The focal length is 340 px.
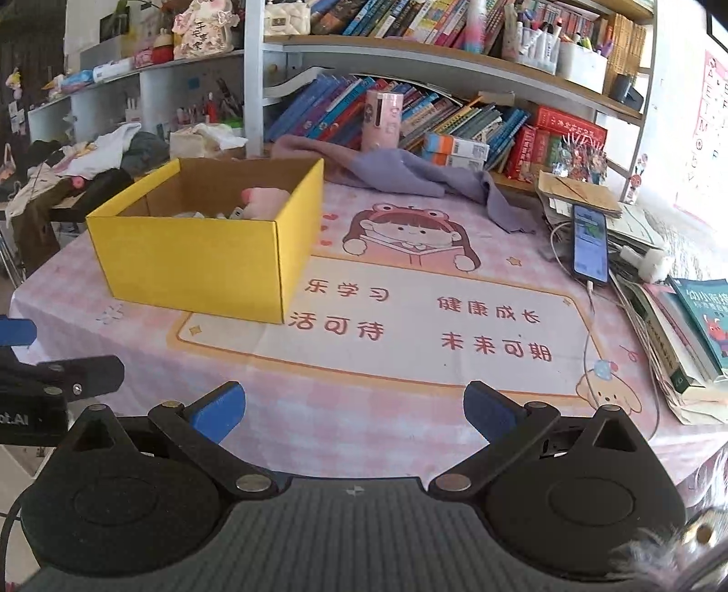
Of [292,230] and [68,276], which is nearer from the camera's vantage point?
[292,230]

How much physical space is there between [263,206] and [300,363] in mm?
228

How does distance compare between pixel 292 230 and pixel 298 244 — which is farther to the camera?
pixel 298 244

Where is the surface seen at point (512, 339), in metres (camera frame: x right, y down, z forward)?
(0.185, 0.042, 0.362)

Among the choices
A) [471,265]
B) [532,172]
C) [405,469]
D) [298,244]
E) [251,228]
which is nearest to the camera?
[251,228]

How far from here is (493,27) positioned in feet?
1.76

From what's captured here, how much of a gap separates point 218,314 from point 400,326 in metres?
0.20

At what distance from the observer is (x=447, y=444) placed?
0.933ft

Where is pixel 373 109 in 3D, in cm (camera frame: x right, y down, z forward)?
(4.5, -42.2, 65.5)

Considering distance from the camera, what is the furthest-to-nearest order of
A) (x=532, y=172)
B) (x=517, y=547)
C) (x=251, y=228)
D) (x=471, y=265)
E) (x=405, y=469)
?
(x=532, y=172) → (x=471, y=265) → (x=405, y=469) → (x=251, y=228) → (x=517, y=547)

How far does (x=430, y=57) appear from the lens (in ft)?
2.06

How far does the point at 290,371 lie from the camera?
311mm

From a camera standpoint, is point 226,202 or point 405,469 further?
point 226,202

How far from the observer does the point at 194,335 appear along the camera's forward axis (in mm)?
332

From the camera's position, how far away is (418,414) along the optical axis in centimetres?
28.3

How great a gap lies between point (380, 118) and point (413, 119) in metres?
0.12

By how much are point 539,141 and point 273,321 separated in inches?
31.81

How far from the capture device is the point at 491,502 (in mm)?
49

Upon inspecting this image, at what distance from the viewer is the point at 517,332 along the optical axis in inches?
14.70

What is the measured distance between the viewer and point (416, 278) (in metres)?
0.44

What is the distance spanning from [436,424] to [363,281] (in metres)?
0.21

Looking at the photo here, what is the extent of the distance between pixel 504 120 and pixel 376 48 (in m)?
0.35

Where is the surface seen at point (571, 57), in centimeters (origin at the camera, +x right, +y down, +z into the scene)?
(46.8, -52.9, 46.7)
